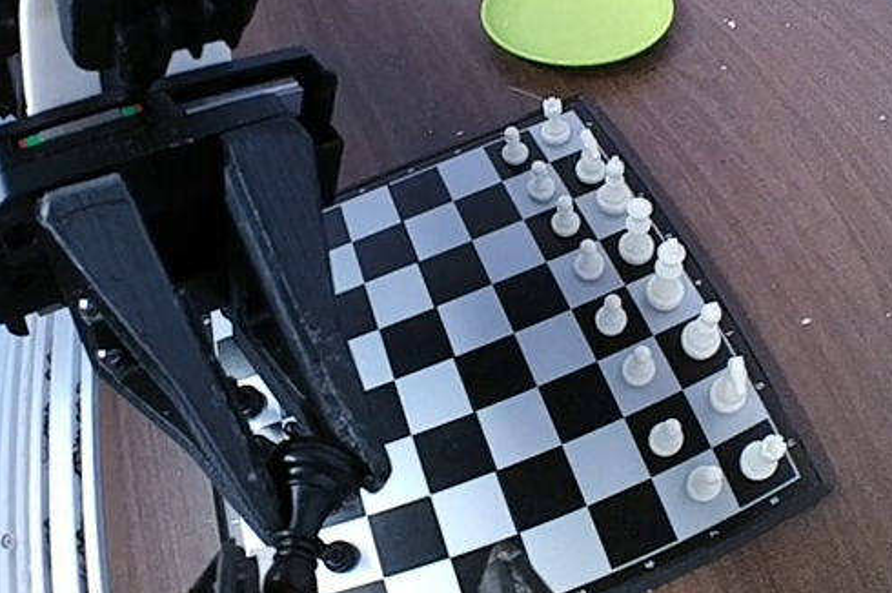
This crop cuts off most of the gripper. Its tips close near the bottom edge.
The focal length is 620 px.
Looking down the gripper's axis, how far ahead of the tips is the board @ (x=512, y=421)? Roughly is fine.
Approximately 16 centimetres
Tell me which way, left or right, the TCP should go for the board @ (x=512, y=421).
Right
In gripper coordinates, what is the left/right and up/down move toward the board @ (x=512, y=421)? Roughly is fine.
Right by 7 centimetres, then down by 10 centimetres
